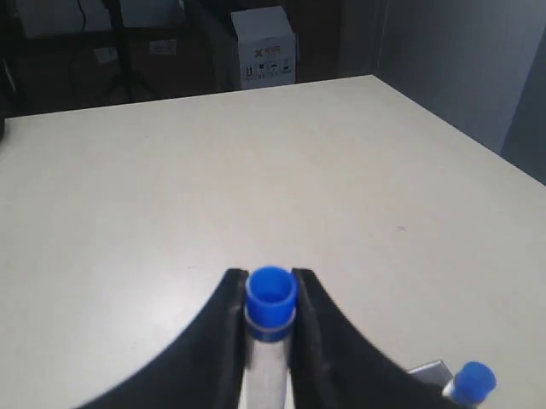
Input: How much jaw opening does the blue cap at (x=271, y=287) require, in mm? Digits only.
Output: 11
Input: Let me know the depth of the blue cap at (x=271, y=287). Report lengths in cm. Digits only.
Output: 10.6
